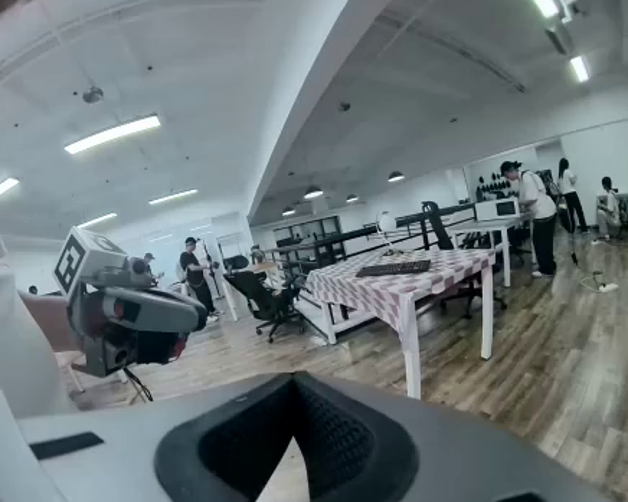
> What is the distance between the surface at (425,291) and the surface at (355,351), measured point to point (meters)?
Just about 1.207 m.
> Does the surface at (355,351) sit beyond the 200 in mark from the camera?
No
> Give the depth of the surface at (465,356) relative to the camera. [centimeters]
136.1 cm, roughly.
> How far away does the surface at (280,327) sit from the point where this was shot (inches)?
Approximately 110.1 in.
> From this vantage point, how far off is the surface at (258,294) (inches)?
The surface at (258,294) sits about 91.5 in away.
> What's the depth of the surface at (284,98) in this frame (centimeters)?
Its depth is about 180.1 cm.
